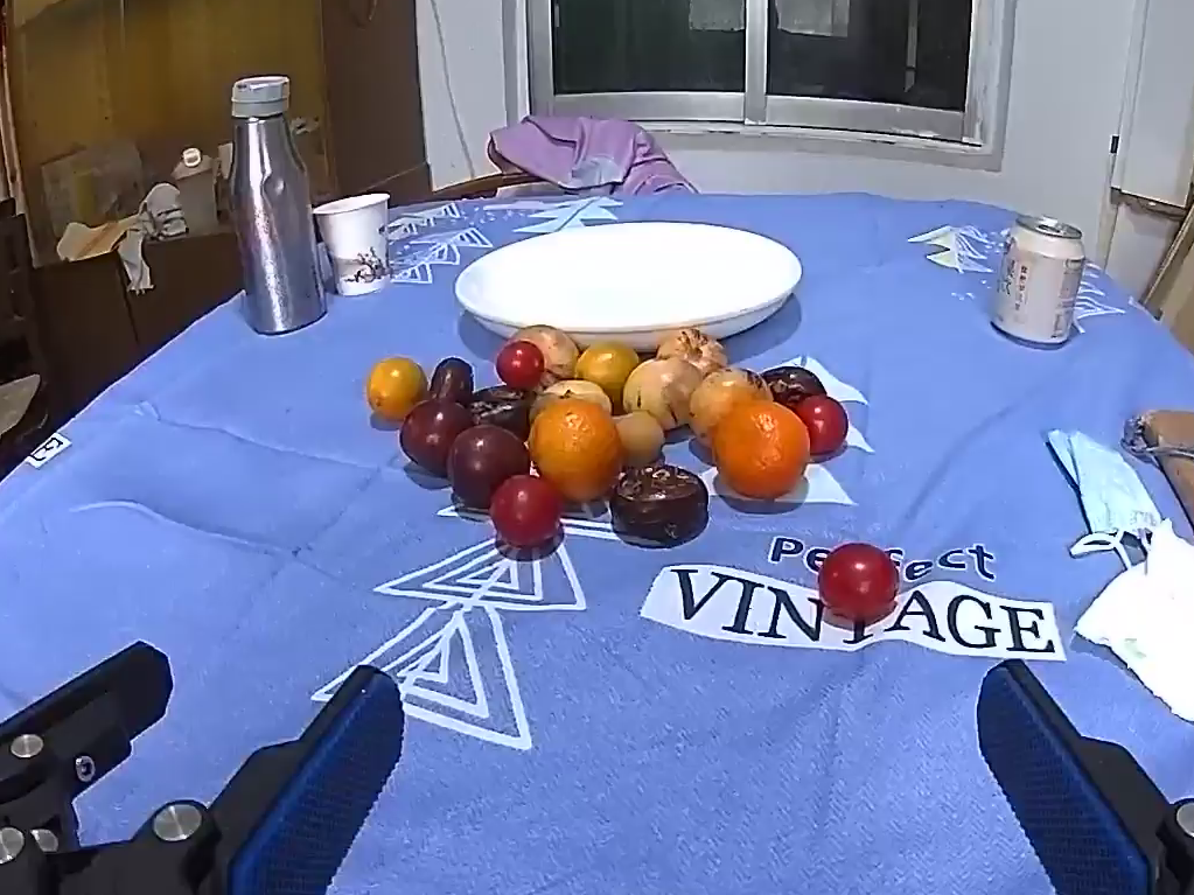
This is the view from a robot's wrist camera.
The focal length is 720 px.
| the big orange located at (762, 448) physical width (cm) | 4.4 |
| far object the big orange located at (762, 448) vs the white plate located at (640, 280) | white plate |
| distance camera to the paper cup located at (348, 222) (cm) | 56.1 |
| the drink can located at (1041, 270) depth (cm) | 47.1 |
